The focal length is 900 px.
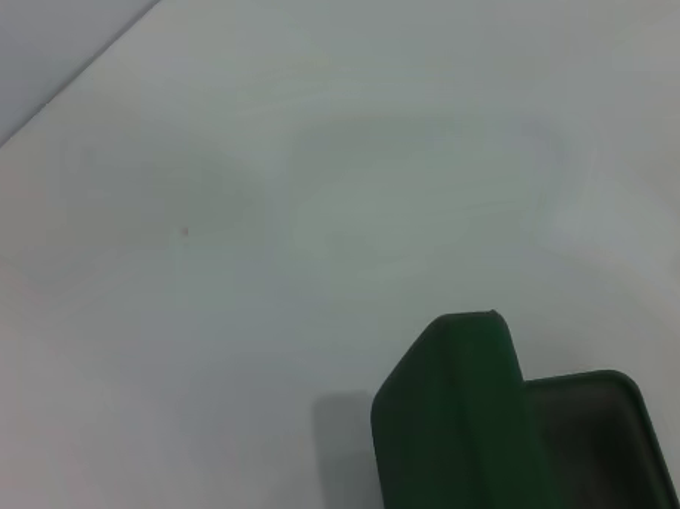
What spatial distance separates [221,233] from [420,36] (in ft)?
0.378

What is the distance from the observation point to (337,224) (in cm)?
31.5

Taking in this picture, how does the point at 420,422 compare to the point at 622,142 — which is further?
the point at 622,142

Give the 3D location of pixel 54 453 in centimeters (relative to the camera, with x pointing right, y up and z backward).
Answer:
(-8.8, -6.1, -27.8)

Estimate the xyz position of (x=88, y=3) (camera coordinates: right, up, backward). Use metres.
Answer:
(-0.093, 0.093, -0.330)

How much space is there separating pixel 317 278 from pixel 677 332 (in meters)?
0.118

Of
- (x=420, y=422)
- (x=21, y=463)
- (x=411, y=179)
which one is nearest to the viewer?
(x=420, y=422)

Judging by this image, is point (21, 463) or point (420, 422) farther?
point (21, 463)

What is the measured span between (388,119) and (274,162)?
1.82 inches

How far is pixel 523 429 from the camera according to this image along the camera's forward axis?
0.636 feet

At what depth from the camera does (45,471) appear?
0.904 feet

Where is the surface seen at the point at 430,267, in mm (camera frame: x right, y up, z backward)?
(31, -4, -308)

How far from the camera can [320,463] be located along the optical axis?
27.7 centimetres

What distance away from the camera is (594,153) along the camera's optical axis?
1.081 feet

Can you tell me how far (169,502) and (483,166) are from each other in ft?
0.517

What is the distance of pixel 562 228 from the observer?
31.5cm

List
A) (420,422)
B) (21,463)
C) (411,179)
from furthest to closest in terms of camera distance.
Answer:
(411,179) → (21,463) → (420,422)

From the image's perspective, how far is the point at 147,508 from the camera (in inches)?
10.66

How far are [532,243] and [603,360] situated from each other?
0.046 m

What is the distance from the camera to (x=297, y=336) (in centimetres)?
29.6

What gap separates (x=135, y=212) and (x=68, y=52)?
71mm

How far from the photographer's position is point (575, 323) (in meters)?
0.299

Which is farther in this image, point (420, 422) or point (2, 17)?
point (2, 17)
